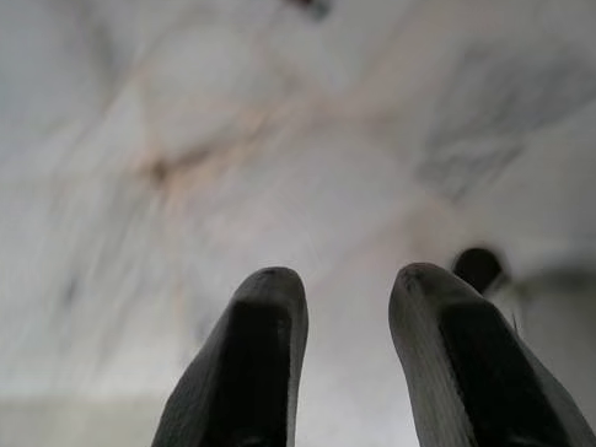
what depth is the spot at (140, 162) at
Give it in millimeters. 775 mm
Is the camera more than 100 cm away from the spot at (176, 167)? no
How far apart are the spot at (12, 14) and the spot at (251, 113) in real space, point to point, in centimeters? 46.3 cm
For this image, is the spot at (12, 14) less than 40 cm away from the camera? no
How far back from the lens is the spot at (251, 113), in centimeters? 73.7 cm
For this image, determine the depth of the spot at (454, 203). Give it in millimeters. 666 mm
